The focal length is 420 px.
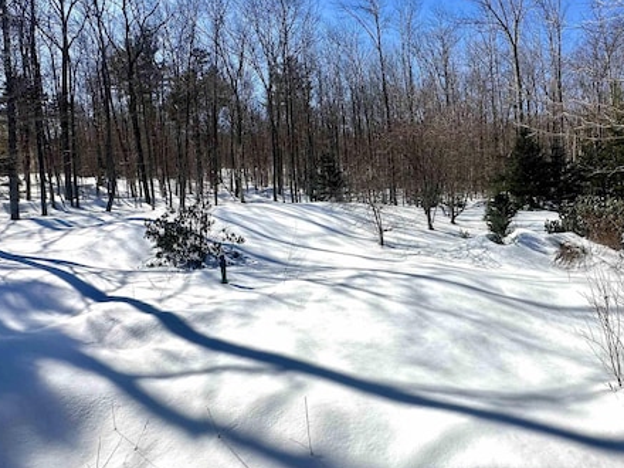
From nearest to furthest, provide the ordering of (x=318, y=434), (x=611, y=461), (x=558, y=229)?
(x=611, y=461) < (x=318, y=434) < (x=558, y=229)

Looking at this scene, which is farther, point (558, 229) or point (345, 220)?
point (345, 220)

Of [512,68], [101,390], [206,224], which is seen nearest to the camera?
[101,390]

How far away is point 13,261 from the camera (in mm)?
7577

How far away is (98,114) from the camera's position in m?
28.8

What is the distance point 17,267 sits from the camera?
690 centimetres

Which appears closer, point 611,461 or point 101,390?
point 611,461

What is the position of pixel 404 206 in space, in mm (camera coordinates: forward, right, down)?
(18508, 4274, -1283)

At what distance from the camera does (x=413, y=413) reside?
248cm

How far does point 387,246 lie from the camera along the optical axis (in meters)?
11.8

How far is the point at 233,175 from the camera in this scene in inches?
1260

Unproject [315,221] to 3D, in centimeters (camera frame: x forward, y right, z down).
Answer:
(1332, 18, -41)

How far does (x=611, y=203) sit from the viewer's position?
365 inches

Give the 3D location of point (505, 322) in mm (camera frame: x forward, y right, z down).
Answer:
(3812, 1851, 840)

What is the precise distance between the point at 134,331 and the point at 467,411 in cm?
292

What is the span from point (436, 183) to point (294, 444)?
526 inches

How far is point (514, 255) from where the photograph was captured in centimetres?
908

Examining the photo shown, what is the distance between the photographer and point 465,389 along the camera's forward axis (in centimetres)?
275

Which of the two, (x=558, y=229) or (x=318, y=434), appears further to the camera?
(x=558, y=229)

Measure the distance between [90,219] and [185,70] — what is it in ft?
32.5

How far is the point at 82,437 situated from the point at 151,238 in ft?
20.0

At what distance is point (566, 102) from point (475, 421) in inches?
157

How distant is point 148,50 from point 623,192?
2277cm
